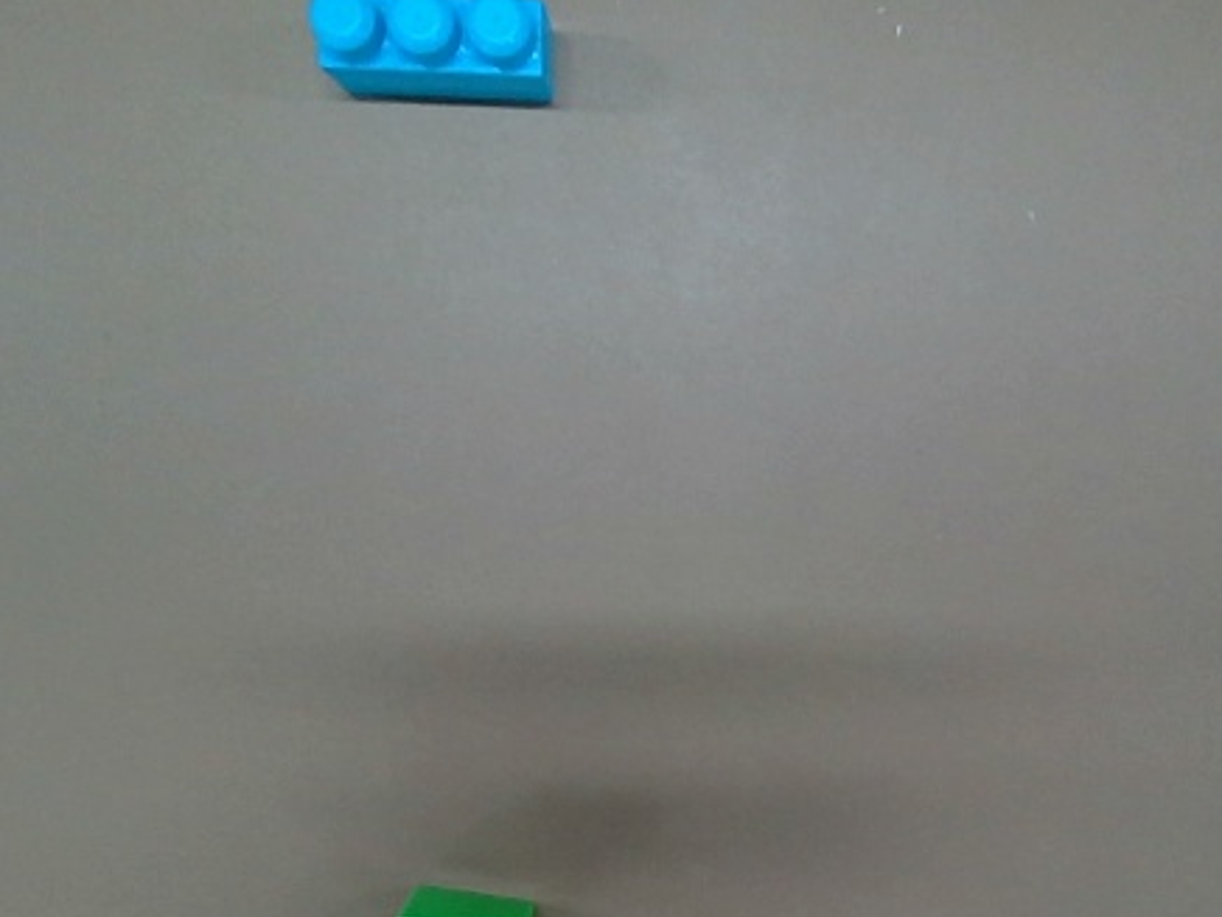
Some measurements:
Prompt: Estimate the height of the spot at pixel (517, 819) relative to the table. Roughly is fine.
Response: 0 millimeters

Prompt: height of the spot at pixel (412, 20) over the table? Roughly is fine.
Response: 52 millimeters

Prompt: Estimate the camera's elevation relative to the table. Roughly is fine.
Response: 529 millimeters

